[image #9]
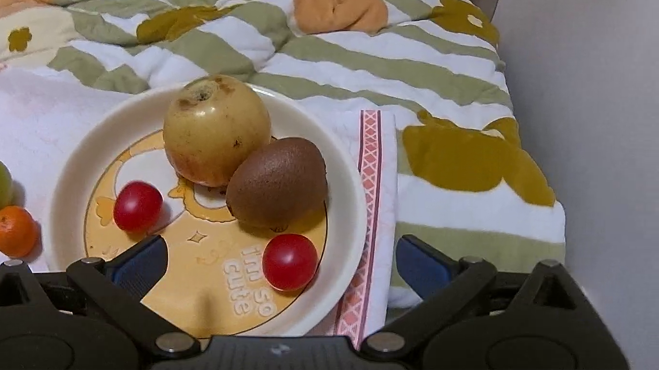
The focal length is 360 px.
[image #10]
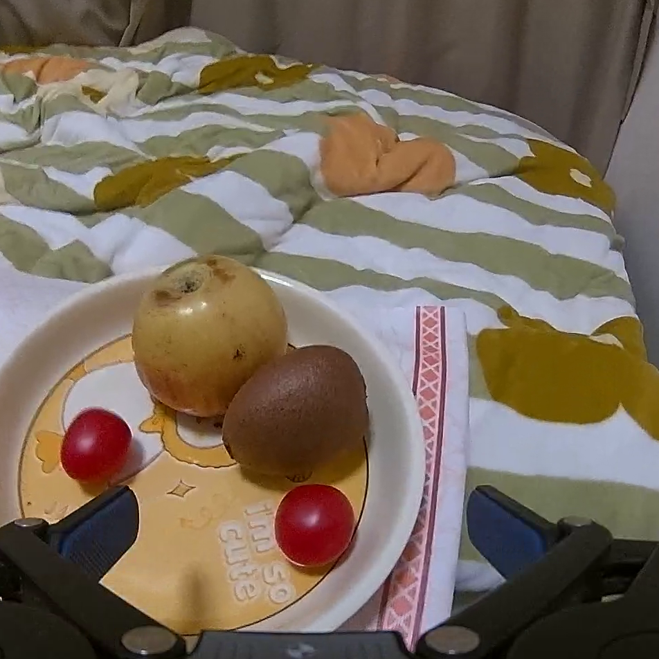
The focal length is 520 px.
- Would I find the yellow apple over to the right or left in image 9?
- Left.
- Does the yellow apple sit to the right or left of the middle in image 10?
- Left.
